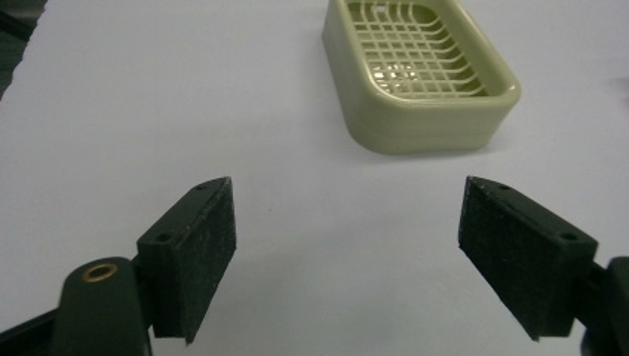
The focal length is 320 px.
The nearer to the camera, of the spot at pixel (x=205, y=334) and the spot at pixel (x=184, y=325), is the spot at pixel (x=184, y=325).
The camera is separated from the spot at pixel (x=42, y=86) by 17.2 cm.
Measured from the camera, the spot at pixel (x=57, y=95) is 16.9 cm away.
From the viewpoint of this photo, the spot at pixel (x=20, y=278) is 11.9 cm away.
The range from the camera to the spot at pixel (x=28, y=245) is 12.5 cm.
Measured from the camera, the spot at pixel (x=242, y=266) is 13.0 cm away.
